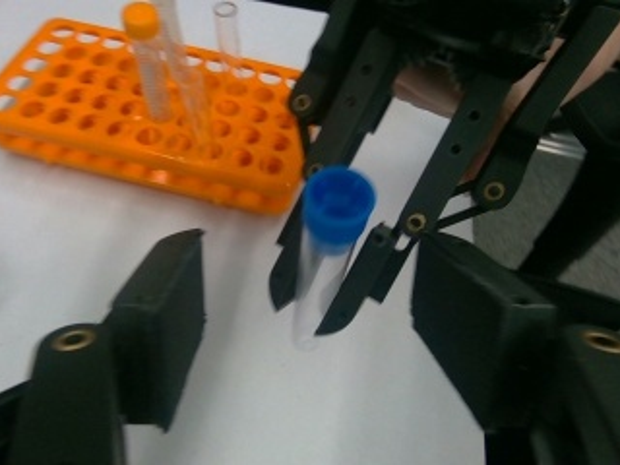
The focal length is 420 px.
To push the orange cap at [142, 18] toward the small round blue plastic cap at [338, 194], which side of the orange cap at [142, 18] does my hand go on, left or right, from the camera's view?
left
After a quarter turn clockwise, is the orange cap at [142, 18] below or above the small round blue plastic cap at [338, 194]?
above
With y measured upward from the image's bottom edge, is the y of the orange cap at [142, 18] less than the y of the small round blue plastic cap at [338, 194]?
no
If a depth map placed the orange cap at [142, 18] at the distance where the small round blue plastic cap at [338, 194] really is, would the mapped distance for the orange cap at [142, 18] be too high or too low?
too low
